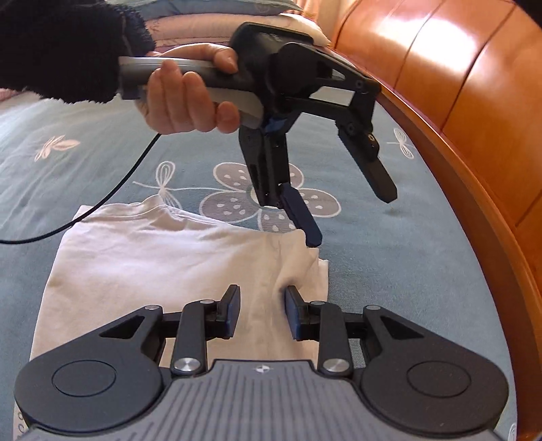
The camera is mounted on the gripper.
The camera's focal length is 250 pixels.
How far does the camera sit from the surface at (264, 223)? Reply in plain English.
That's 0.259 meters.
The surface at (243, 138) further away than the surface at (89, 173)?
No.
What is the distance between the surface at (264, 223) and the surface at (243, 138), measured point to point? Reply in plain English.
Just about 0.089 meters.
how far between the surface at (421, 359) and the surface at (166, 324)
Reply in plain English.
Estimated: 0.085 meters.
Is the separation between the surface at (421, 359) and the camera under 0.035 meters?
No.
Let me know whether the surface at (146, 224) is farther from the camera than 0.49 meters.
No.
